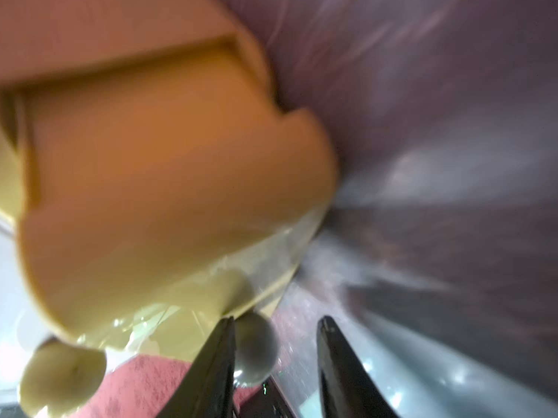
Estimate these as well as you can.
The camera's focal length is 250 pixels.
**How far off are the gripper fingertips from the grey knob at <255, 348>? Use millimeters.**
Looks like 9mm.

